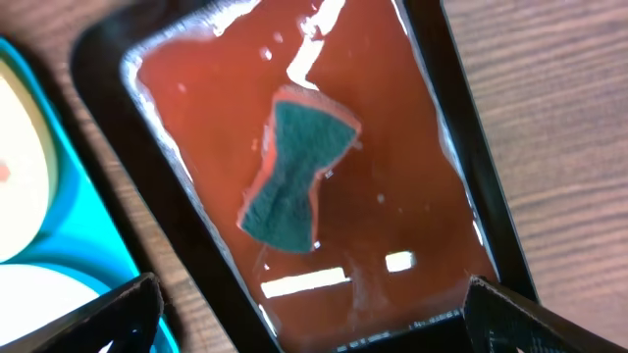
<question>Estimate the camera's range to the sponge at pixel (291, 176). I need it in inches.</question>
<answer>~7.3in</answer>
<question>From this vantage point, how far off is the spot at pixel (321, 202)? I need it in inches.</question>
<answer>~8.4in</answer>
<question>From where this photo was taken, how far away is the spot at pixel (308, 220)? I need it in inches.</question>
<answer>~7.7in</answer>
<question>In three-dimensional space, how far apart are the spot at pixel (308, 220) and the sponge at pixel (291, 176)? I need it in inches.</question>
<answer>~1.2in</answer>
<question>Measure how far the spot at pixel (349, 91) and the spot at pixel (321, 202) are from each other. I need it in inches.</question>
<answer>~2.9in</answer>
